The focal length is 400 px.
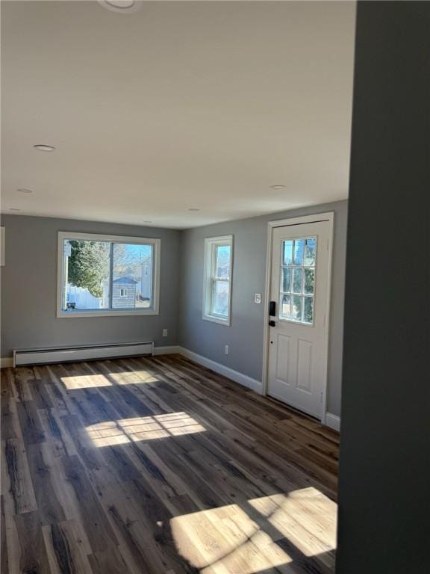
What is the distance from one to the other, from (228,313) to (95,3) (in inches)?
193

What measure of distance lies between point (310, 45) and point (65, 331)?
5993mm

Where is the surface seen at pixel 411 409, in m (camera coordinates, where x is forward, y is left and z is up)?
(0.56, -0.27, -0.17)

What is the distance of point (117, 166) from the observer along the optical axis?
3062 mm

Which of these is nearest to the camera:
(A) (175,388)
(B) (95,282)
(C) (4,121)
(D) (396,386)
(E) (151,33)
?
(D) (396,386)

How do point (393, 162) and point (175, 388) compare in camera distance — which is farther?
point (175, 388)

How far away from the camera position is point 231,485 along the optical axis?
9.70 feet

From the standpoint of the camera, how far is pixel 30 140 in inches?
97.7

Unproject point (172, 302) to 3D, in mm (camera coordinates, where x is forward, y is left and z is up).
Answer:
(7398, 791, -282)

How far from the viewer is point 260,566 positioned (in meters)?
2.13

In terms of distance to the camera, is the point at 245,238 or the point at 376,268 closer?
the point at 376,268

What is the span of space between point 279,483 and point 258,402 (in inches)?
73.4

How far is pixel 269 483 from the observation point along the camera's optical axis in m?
3.00

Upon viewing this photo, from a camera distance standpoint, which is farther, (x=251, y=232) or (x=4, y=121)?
(x=251, y=232)

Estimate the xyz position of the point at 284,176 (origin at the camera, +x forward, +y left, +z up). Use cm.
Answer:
(317, -55, 87)

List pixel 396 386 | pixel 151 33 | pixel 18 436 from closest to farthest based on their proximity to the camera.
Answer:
pixel 396 386, pixel 151 33, pixel 18 436

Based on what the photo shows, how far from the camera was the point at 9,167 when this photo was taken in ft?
10.2

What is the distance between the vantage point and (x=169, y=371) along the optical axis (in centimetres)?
618

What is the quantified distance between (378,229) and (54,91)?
173 centimetres

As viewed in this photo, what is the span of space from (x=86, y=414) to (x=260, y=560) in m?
2.67

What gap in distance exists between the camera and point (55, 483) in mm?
2895

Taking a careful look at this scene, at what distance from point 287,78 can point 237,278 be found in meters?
4.18

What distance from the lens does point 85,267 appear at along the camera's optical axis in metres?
6.69
